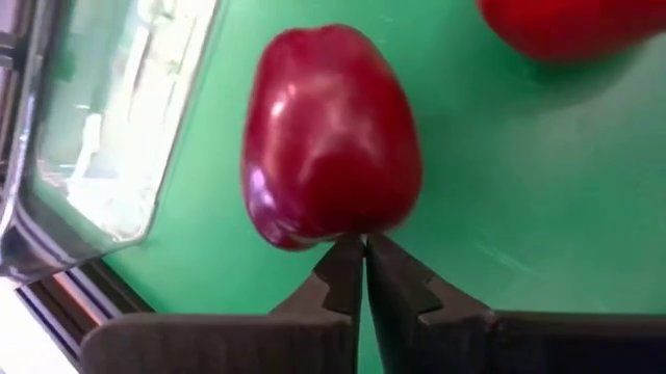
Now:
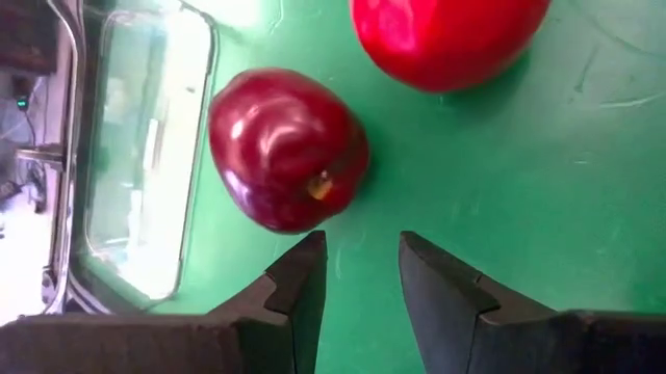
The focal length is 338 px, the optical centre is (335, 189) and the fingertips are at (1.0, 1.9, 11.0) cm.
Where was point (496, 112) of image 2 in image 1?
[589, 99]
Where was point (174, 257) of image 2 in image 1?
[149, 199]
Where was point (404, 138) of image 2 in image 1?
[467, 107]
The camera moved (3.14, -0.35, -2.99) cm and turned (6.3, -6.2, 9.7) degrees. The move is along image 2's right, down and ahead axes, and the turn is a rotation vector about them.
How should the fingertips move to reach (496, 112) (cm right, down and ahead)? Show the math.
Match in image 1: (589, 99)
Lens distortion: small
Without the rotation = (589, 99) rotated by (-6.3, 6.2, -9.7) degrees = (624, 85)
Parallax in x = 624 - 496 = 128 px
Pixels from centre = 624 - 335 = 289 px
Depth = (focal length * move right - pixels from centre * move ahead) / parallax = (338 * 3.14 - 289 * (-2.99)) / 128 = (1061.32 - (-864.11)) / 128 = 1925.43 / 128 = 15.0 cm
Right of the camera = (x - centre x) * depth / focal length = (496 - 335) * 15.0 / 338 = 7.1 cm
Down from the camera = (y - centre y) * depth / focal length = (112 - 189) * 15.0 / 338 = -3.4 cm
Offset = (right, down, depth) - fingertips = (7.1, -3.4, 15.0) - (1.0, 1.9, 11.0) = (6.1, -5.3, 4.0) cm
Between the fingers? no
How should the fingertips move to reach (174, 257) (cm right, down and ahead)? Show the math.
Match in image 1: (149, 199)
Lens distortion: small
Without the rotation = (149, 199) rotated by (-6.3, 6.2, -9.7) degrees = (199, 262)
Parallax in x = 199 - 174 = 25 px
Pixels from centre = 199 - 335 = -136 px
Depth = (focal length * move right - pixels from centre * move ahead) / parallax = (338 * 3.14 - (-136) * (-2.99)) / 25 = (1061.32 - 406.64) / 25 = 654.68 / 25 = 26.2 cm
Right of the camera = (x - centre x) * depth / focal length = (174 - 335) * 26.2 / 338 = -12.5 cm
Down from the camera = (y - centre y) * depth / focal length = (257 - 189) * 26.2 / 338 = 5.3 cm
Offset = (right, down, depth) - fingertips = (-12.5, 5.3, 26.2) - (1.0, 1.9, 11.0) = (-13.5, 3.4, 15.2) cm
Between the fingers? no
